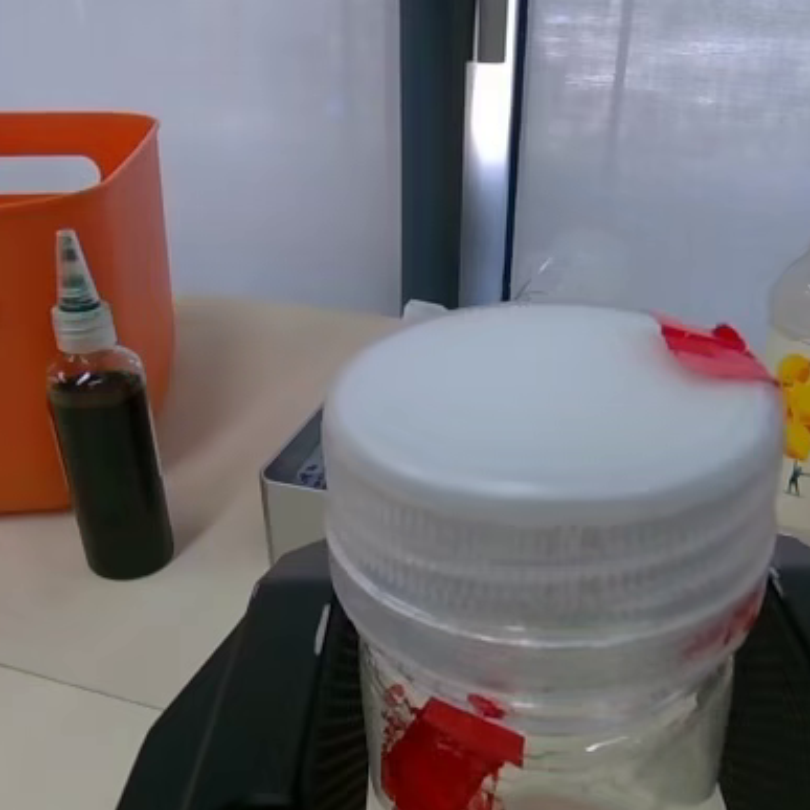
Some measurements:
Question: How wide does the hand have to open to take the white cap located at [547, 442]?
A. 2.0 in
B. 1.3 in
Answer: B. 1.3 in

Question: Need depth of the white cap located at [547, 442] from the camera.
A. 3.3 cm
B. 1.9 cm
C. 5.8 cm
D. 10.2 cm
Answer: C. 5.8 cm

